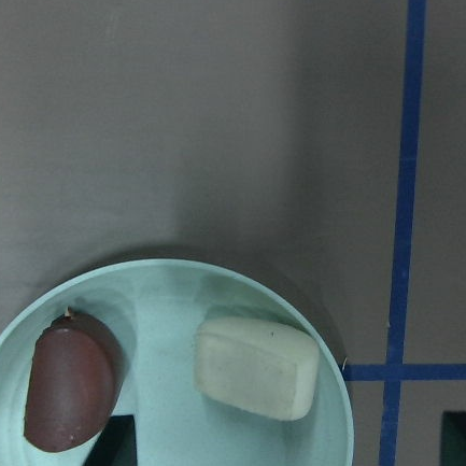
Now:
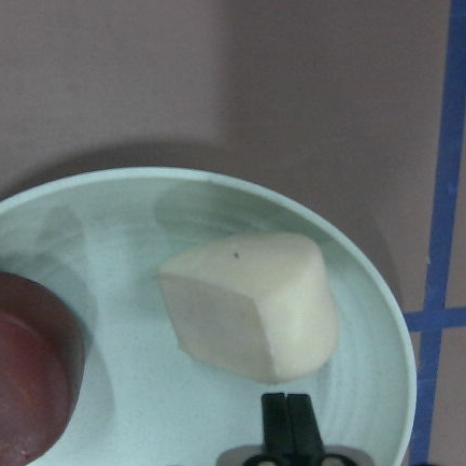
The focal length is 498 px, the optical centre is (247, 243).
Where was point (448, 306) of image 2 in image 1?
[405, 362]
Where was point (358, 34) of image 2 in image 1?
[338, 167]
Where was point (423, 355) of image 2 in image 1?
[386, 400]
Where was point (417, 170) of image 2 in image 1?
[379, 258]
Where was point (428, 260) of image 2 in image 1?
[389, 324]
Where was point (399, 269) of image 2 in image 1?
[367, 329]
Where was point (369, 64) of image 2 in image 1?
[345, 185]
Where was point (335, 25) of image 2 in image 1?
[323, 161]
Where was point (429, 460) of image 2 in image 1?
out of view
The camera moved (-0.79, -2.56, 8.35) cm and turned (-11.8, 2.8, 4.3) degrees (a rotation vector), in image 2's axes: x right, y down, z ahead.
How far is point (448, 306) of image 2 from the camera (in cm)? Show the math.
Match in image 1: (405, 362)
Lens distortion: small
Without the rotation = (405, 362) rotated by (11.8, -2.8, -4.3) degrees = (379, 246)
Parallax in x = 379 − 448 = -69 px
Pixels from centre = 379 − 247 = 132 px
Depth = (focal length × move right − pixels from centre × move ahead) ÷ parallax = (498 × (-0.79) − 132 × 8.35) ÷ (-69) = (-393.42 − 1102.2) ÷ (-69) = -1495.62 ÷ (-69) = 21.7 cm
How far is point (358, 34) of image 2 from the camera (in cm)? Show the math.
Match in image 1: (338, 167)
Lens distortion: small
Without the rotation = (338, 167) rotated by (11.8, -2.8, -4.3) degrees = (307, 52)
Parallax in x = 307 − 358 = -51 px
Pixels from centre = 307 − 247 = 60 px
Depth = (focal length × move right − pixels from centre × move ahead) ÷ parallax = (498 × (-0.79) − 60 × 8.35) ÷ (-51) = (-393.42 − 501) ÷ (-51) = -894.42 ÷ (-51) = 17.5 cm
